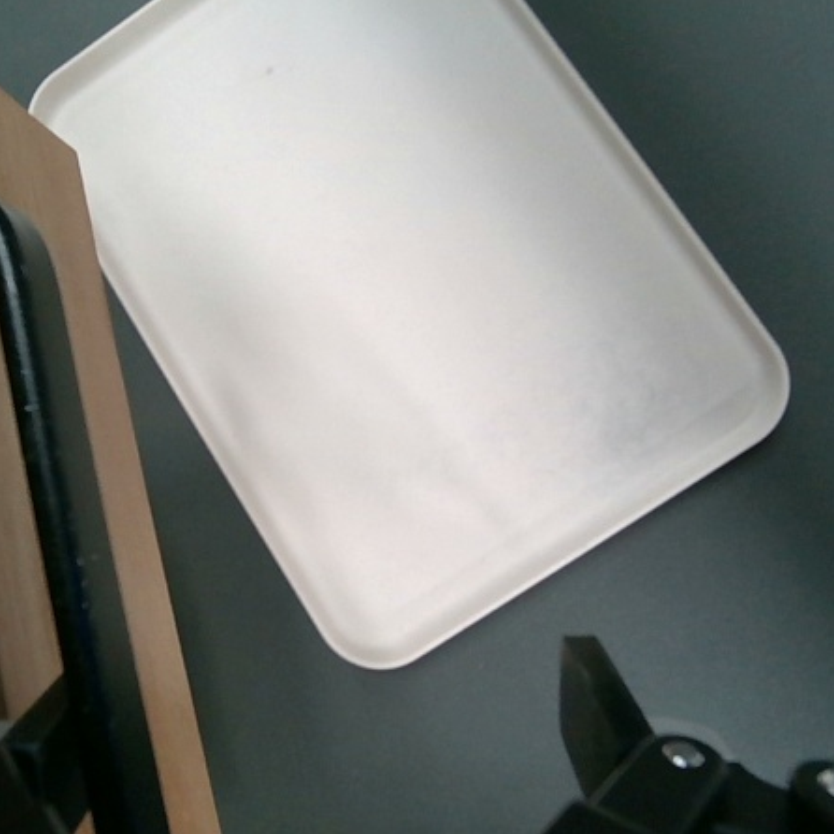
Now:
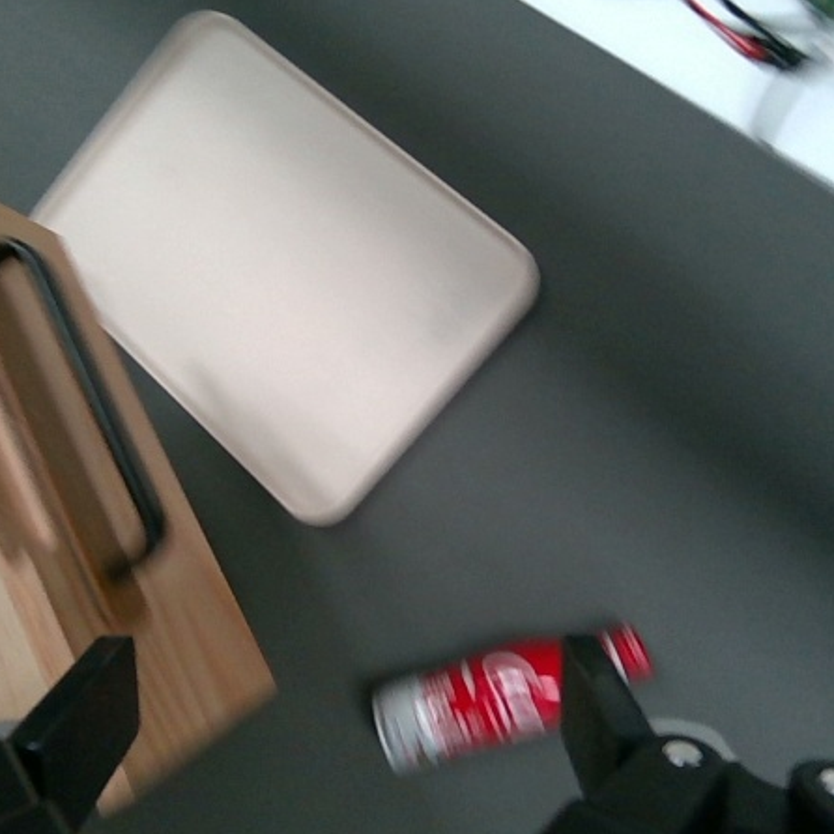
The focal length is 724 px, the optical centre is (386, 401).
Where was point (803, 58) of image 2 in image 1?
out of view
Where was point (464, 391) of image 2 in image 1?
[627, 538]
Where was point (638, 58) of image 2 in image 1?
out of view
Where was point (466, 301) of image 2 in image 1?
[666, 407]
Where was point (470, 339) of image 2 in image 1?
[657, 464]
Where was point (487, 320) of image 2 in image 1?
[689, 444]
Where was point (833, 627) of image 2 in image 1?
out of view
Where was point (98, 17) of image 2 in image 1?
out of view
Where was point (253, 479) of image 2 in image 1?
[275, 571]
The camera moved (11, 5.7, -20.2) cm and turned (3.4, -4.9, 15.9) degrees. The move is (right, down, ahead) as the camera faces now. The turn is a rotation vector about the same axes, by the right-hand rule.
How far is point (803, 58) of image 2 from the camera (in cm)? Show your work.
In image 1: out of view, so can't triangulate
Depth ≈ 51.8 cm
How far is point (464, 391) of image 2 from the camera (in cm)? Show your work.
In image 1: (627, 538)
Lens distortion: small
With the camera's turn undone = (627, 538) rotated by (-3.4, 4.9, -15.9) degrees = (736, 504)
Shift in x = 736 − 464 = 272 px
Pixels from centre = 736 − 386 = 350 px
Depth = (focal length × move right − pixels from centre × move ahead) / shift = (724 × 11 − 350 × (-20.2)) / 272 = (7964 − (-7070)) / 272 = 15034 / 272 = 55.3 cm
